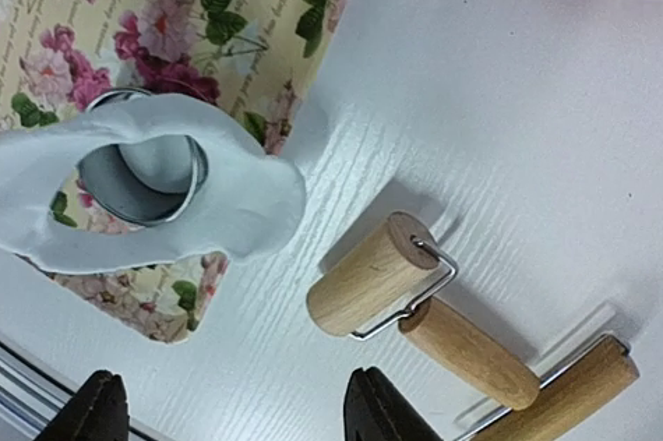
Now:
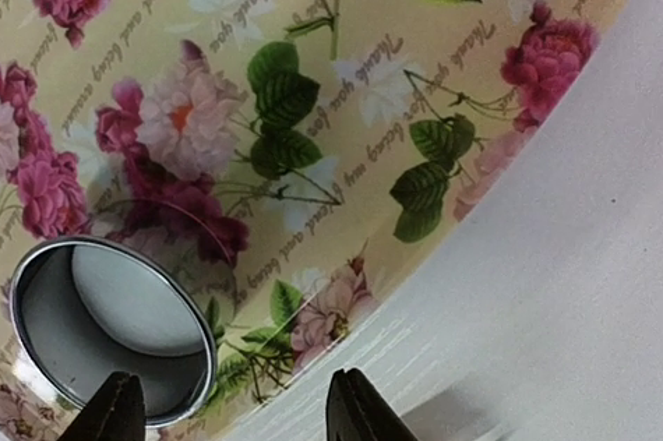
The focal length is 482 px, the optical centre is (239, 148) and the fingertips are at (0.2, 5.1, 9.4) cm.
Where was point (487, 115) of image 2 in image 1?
out of view
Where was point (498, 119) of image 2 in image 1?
out of view
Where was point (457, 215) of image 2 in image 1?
[330, 29]
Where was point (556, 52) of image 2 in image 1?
out of view
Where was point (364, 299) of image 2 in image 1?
[294, 101]
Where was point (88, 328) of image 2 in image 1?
[137, 188]
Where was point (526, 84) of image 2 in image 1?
out of view
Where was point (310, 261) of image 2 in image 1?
[261, 92]
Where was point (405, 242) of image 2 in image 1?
[308, 57]
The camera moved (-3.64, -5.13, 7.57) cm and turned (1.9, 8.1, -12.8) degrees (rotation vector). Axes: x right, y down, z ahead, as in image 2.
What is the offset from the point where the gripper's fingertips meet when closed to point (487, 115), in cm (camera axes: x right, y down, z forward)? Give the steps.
Same point in image 1: out of view, so can't triangulate
Estimated depth ≈ 11.5 cm
Right of the camera ≈ 6.5 cm
Down from the camera ≈ -0.9 cm
Offset = (right, down, depth) - fingertips = (6.5, -0.9, 11.5) - (0.2, 5.1, 9.4) = (6.3, -6.0, 2.1) cm
Between the fingers? no
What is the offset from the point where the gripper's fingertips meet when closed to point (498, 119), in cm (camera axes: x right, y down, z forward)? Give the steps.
Same point in image 1: out of view, so can't triangulate
Estimated depth ≈ 11.2 cm
Right of the camera ≈ 6.7 cm
Down from the camera ≈ -0.8 cm
Offset = (right, down, depth) - fingertips = (6.7, -0.8, 11.2) - (0.2, 5.1, 9.4) = (6.5, -5.9, 1.8) cm
Between the fingers? no
